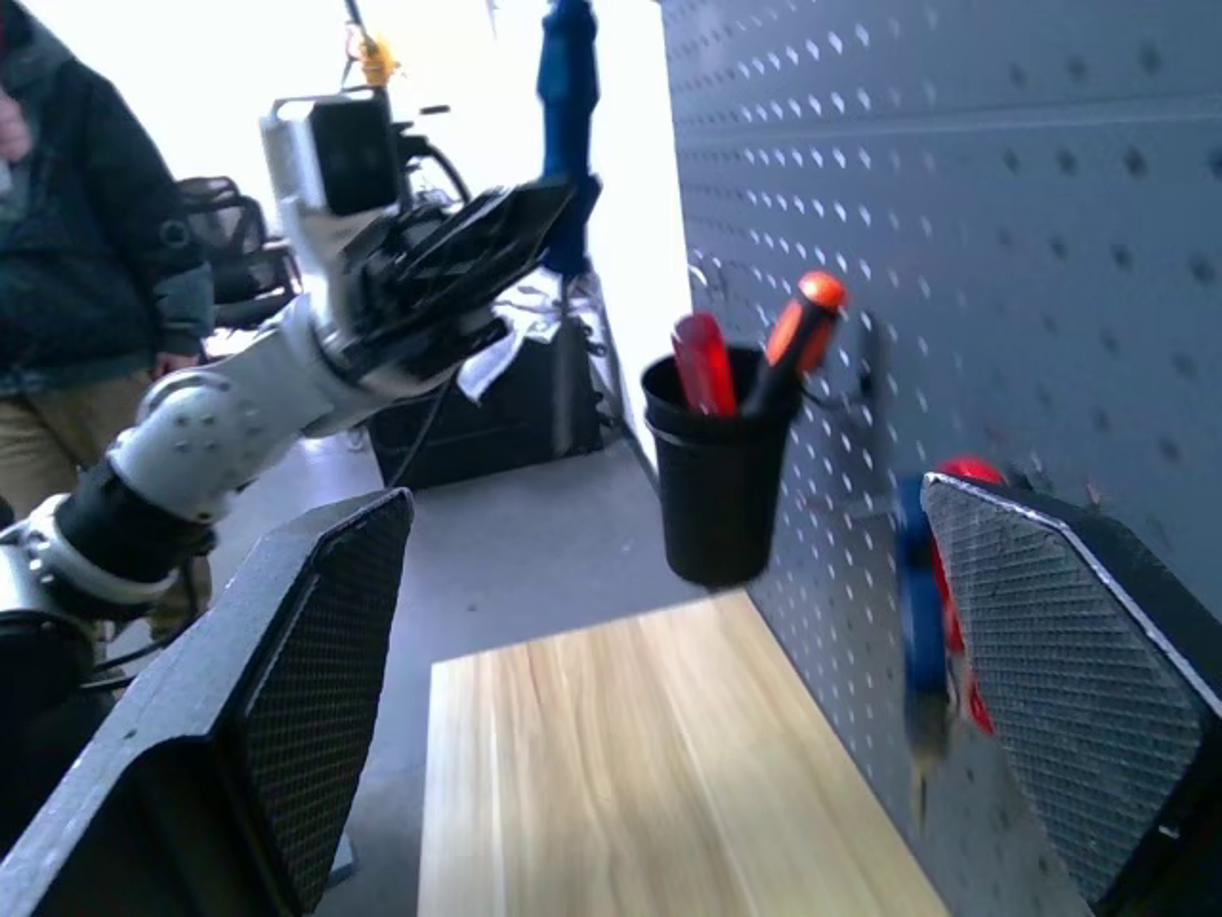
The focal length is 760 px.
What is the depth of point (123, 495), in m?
0.341
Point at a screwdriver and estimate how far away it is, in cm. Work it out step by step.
Position in the image: (804, 329)
Opposite edges: (771, 406), (828, 274)
Span in pixels = √((828 − 771)² + (406 − 274)²) = 144 px
Real span ≈ 6.7 cm
Distance from the camera = focal length × real span ÷ span in pixels = 760 × 6.7 ÷ 144 = 35.4 cm
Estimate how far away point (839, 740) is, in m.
0.526
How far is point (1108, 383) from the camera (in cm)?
22.2
